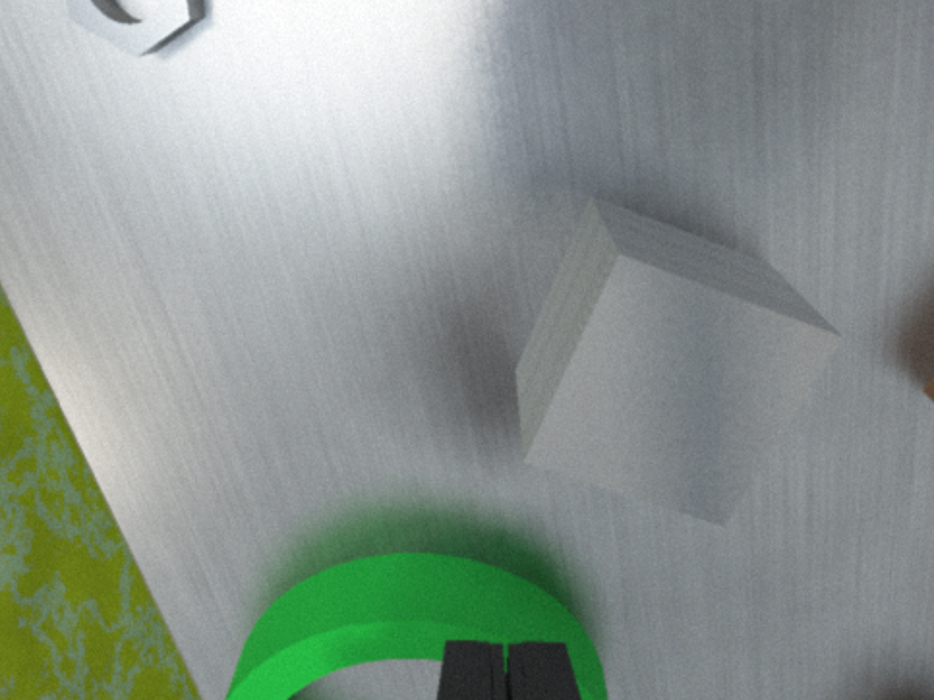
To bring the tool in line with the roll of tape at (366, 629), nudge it left.
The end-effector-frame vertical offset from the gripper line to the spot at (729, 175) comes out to 8.0 cm up.
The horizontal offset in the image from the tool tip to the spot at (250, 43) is 4.4 cm left.
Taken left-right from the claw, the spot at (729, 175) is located 4.2 cm right.
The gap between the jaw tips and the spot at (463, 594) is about 3.7 cm.
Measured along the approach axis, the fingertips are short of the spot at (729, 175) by 4.6 cm.
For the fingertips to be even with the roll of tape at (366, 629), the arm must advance 2.5 cm.
